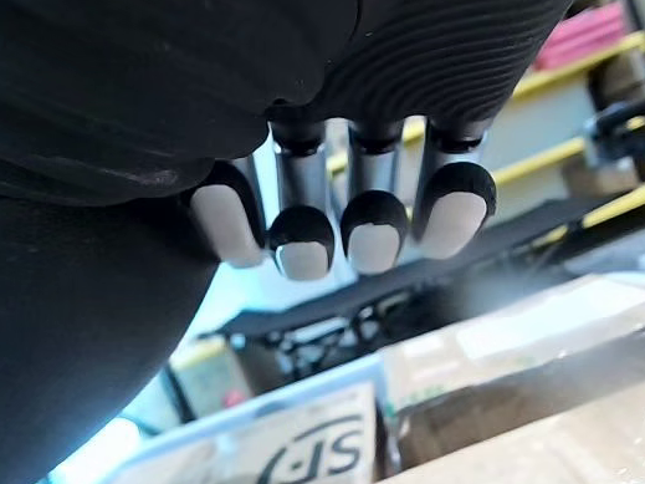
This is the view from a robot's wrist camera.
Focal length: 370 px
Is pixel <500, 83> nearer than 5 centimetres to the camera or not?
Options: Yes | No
No

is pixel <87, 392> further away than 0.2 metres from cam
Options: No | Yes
No

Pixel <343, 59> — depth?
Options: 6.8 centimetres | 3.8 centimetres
6.8 centimetres

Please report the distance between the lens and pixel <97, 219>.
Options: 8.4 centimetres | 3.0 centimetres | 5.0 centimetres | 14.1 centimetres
8.4 centimetres

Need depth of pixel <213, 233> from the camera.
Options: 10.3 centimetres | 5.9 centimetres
10.3 centimetres

